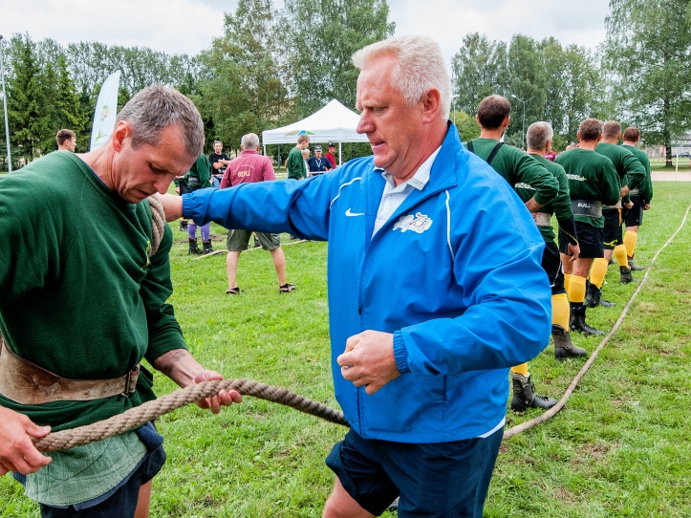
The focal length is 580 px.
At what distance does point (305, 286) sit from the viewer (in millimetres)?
8137

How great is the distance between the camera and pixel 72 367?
1.67 m

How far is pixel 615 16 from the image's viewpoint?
3593 centimetres

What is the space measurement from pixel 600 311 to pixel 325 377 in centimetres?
398

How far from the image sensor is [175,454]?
3.66 metres

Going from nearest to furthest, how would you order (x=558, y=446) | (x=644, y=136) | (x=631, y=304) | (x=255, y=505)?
(x=255, y=505) → (x=558, y=446) → (x=631, y=304) → (x=644, y=136)

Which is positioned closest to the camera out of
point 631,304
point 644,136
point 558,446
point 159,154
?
point 159,154

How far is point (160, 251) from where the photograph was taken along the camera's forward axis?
2096mm

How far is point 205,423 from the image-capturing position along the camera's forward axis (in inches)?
160

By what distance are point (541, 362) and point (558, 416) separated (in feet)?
3.87

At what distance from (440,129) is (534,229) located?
450mm

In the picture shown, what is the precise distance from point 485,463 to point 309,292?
19.2 ft

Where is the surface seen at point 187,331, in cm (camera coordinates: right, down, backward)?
(-169, 77, -610)

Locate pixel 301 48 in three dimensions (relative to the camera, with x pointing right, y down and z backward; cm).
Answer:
(-315, -1494, -4084)

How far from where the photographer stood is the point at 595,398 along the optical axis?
15.7 feet

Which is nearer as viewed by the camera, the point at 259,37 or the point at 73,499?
the point at 73,499

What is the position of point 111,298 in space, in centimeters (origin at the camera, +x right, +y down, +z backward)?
(-70, 12, -168)

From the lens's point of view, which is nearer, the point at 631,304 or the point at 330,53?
the point at 631,304

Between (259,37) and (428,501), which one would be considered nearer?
(428,501)

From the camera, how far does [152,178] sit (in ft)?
5.58

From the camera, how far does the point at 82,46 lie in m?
71.8

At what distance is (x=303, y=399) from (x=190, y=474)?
139cm

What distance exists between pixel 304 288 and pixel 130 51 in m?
76.2
